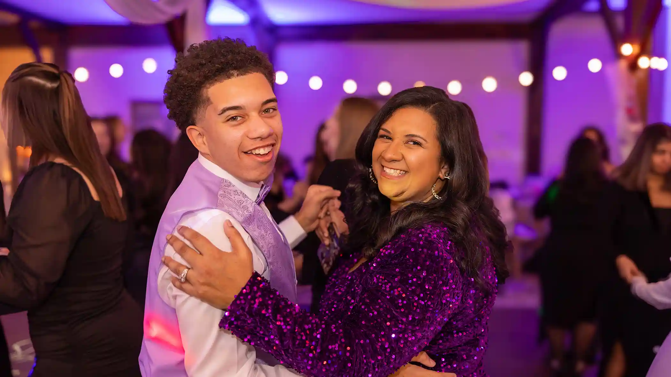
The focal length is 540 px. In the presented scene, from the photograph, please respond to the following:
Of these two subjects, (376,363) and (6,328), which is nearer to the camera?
(376,363)

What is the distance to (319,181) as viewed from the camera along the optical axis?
2.15 metres

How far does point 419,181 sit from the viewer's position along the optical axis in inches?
56.6

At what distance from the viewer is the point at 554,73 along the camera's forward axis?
7176mm

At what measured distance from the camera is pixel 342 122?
2.36 metres

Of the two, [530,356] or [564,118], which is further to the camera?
[564,118]

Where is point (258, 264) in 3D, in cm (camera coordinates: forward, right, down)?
(125, -18, 18)

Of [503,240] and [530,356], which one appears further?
[530,356]

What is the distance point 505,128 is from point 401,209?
7301 millimetres

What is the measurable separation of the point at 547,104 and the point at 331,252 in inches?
283

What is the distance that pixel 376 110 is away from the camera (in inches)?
98.2

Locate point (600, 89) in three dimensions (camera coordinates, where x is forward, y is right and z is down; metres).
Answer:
(7.98, 3.95, -1.47)

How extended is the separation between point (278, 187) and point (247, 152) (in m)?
2.99

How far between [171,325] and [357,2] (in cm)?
628

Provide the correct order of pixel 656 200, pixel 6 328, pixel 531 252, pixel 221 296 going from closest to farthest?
pixel 221 296 → pixel 656 200 → pixel 6 328 → pixel 531 252

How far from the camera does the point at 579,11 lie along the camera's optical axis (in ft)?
26.1

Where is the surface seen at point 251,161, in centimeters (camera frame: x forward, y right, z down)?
(126, -20, -6)

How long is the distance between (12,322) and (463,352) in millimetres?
3872

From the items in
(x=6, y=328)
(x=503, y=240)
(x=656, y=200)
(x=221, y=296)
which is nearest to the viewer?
(x=221, y=296)

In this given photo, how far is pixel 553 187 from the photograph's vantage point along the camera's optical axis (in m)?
4.13

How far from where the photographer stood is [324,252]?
1.95 metres

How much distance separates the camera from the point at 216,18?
7.79 m

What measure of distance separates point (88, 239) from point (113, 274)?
0.60 feet
